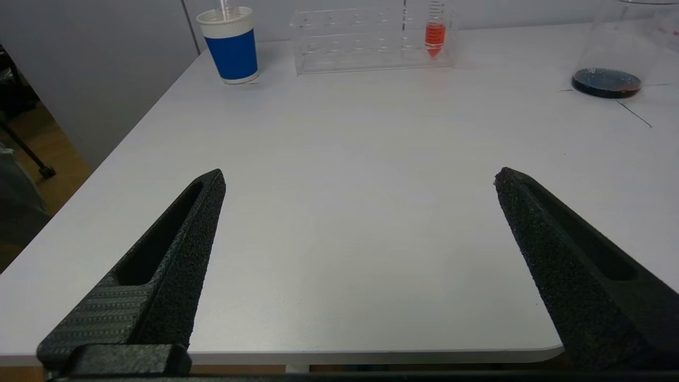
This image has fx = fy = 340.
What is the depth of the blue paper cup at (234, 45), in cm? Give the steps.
Actual span ≈ 6.5 cm
Edges: (209, 48), (255, 43)
Apparent span = √((255 − 209)² + (48 − 43)²) = 46 px
Distance from the camera = focal length × actual span ÷ apparent span = 340 × 6.5 ÷ 46 = 48.0 cm
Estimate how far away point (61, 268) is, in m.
0.27
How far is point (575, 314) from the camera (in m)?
0.08
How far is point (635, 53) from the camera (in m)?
0.38
